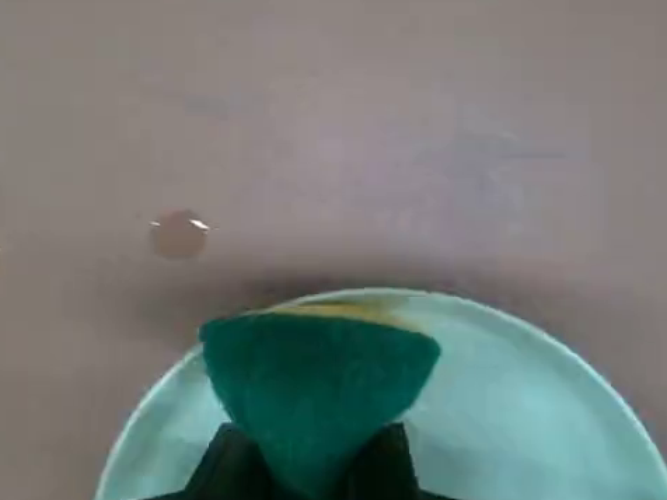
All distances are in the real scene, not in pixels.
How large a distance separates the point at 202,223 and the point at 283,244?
0.092ft

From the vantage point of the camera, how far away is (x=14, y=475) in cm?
18.9

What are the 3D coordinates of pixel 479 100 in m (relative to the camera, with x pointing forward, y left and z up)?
(0.172, -0.046, 0.047)

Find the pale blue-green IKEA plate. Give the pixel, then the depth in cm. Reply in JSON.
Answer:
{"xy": [554, 457], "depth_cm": 16.8}

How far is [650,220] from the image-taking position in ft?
0.551

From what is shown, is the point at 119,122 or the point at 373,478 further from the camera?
the point at 119,122

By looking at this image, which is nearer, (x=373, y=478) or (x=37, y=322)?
(x=373, y=478)

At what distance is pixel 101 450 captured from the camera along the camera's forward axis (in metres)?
0.186

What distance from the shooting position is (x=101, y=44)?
18.2cm

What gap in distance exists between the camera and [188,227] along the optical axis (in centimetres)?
18.2

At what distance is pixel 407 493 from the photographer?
0.105 m

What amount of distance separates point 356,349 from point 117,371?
10.0 cm

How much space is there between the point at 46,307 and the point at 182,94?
0.086 m

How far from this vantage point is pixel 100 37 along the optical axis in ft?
0.598

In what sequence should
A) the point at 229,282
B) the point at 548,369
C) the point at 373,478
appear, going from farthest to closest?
the point at 229,282, the point at 548,369, the point at 373,478

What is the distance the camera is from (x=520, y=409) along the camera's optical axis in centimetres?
16.9

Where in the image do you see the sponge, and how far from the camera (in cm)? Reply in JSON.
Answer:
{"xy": [314, 373], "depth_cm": 12.6}

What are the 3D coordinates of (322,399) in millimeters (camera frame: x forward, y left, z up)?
(124, 2, -35)

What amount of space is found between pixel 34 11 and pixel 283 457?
0.165m
